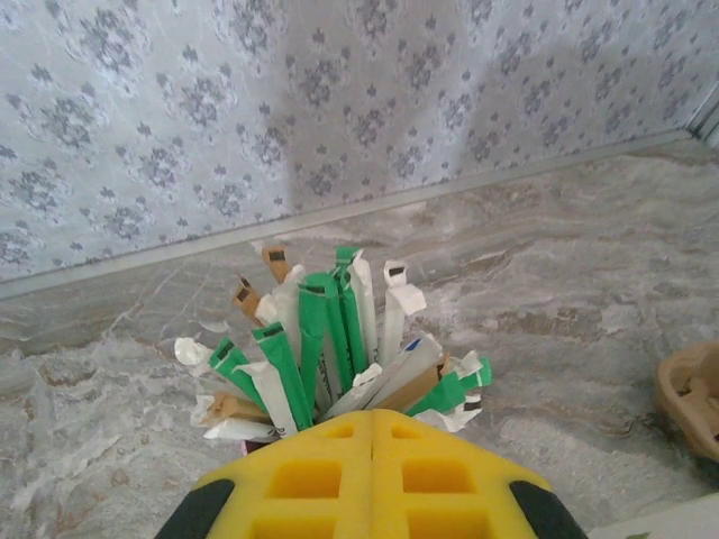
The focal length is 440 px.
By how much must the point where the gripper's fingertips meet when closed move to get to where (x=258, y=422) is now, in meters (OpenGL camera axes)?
(-0.060, -0.049, -0.149)

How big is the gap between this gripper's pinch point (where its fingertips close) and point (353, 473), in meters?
0.028

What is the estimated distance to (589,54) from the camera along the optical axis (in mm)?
542

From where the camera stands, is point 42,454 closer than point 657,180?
Yes

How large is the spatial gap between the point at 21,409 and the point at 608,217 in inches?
27.25

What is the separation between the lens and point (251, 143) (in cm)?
47.1

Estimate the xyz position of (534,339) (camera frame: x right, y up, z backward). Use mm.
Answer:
(180, -74, -467)

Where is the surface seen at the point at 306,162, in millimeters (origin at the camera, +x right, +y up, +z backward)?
(-69, 127, -517)

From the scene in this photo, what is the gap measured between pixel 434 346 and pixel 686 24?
62.3 cm

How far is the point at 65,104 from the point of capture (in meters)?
0.377

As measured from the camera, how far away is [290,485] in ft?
0.235

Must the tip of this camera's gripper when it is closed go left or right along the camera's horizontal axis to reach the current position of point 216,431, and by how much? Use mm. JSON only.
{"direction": "left", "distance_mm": 71}

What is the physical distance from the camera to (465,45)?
47.1 cm

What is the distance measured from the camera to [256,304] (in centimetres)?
23.9

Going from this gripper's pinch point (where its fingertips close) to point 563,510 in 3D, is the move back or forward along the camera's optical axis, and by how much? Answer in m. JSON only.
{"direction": "back", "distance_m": 0.038}

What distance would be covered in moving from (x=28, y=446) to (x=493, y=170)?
0.625 meters

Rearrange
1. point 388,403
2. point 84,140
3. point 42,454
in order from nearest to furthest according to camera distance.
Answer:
point 388,403 → point 42,454 → point 84,140

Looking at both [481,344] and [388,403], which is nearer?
[388,403]

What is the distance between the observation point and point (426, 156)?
0.578 metres

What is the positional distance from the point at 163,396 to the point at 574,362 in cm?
40.9

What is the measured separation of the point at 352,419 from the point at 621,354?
1.541 ft

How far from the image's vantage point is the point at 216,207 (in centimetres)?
52.0

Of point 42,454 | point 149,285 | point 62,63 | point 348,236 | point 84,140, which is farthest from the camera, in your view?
point 348,236

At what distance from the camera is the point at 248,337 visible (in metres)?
0.452

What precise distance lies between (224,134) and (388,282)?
300 mm

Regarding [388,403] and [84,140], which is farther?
[84,140]

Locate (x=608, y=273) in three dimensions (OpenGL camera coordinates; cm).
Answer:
(29.2, -0.4, -52.5)
